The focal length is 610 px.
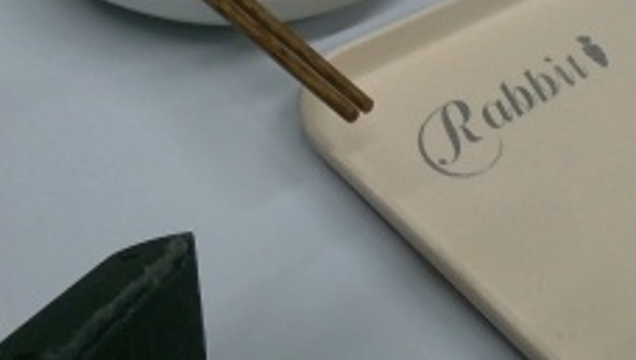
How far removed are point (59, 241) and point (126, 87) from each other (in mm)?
69

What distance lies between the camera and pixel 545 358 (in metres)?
0.15

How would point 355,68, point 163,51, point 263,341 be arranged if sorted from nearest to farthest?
point 263,341 → point 355,68 → point 163,51

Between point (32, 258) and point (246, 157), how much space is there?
0.07 m

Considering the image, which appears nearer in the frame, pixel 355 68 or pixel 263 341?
pixel 263 341

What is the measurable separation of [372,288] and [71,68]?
5.79 inches

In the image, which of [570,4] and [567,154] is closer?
[567,154]

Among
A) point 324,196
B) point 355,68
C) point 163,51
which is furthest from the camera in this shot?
point 163,51

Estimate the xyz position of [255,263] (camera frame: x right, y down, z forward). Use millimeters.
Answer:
(-18, 25, 183)

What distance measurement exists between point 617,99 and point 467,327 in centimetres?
11.9

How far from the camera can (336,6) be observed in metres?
0.24

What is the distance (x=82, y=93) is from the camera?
0.773ft

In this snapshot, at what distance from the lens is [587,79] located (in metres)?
0.23

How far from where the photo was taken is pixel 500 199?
192mm

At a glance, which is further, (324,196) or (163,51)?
(163,51)

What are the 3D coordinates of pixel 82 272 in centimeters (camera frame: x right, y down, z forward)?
(-6.6, 2.7, 18.4)

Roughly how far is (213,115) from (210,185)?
32 millimetres

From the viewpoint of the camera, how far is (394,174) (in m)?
0.20

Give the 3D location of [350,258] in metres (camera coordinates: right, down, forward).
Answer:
(0.010, 0.023, 0.181)

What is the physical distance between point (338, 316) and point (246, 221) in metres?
0.04

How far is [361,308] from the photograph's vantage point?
170mm

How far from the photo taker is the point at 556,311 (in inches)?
6.44

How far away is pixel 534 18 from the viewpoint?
25.8cm
